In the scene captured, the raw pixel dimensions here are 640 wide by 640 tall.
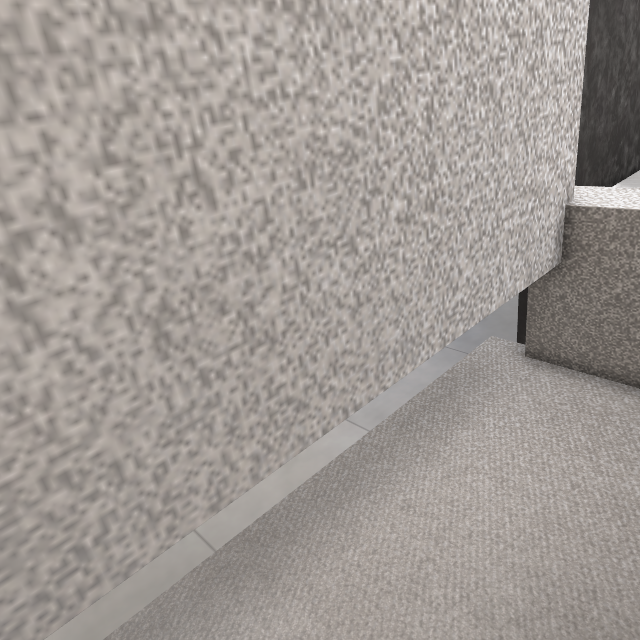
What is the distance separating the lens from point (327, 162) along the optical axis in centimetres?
39.2

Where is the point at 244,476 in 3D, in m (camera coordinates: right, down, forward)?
(-0.061, 0.127, 0.406)

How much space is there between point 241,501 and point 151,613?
92.5 centimetres

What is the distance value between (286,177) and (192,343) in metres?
0.138

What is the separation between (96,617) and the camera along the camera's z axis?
1.154 metres

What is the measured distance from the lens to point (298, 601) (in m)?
0.515

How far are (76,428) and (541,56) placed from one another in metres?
0.620

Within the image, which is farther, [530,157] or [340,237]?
[530,157]

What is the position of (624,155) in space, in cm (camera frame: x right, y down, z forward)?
(108.5, -58.6, 178.6)

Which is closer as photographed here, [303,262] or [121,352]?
[121,352]

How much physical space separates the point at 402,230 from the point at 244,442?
24.2 centimetres

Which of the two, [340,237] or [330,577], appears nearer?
[340,237]

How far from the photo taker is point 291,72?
0.350m

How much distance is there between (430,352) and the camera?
1.843 feet

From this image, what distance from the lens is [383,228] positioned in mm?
457

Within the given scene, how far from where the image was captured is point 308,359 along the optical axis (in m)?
0.427

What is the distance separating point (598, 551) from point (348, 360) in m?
0.337

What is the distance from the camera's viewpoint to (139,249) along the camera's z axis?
30.3 centimetres

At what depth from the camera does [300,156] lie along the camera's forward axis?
373mm

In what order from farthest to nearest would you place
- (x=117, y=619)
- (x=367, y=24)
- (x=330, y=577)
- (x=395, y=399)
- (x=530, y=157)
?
1. (x=395, y=399)
2. (x=117, y=619)
3. (x=530, y=157)
4. (x=330, y=577)
5. (x=367, y=24)

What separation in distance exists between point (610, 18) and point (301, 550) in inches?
65.84

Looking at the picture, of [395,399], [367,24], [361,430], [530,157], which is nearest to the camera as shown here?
[367,24]

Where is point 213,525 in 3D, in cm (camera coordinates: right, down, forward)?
(-28.9, 55.7, 135.8)
